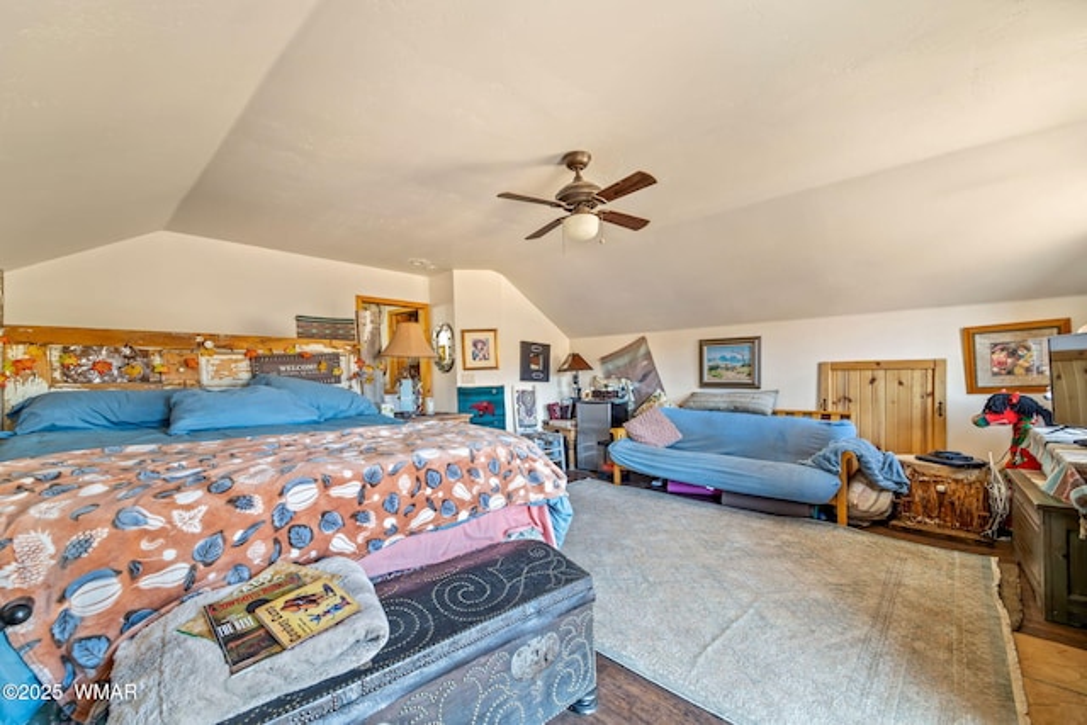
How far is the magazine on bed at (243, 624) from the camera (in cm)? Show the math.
Endpoints: (210, 631), (306, 582)
True span: about 26.0 cm
Span in pixels = sqrt((306 - 210)^2 + (631 - 582)^2) = 108 px
Focal length: about 420 px
Distance = focal length * true span / span in pixels = 420 * 26.0 / 108 = 101.1 cm
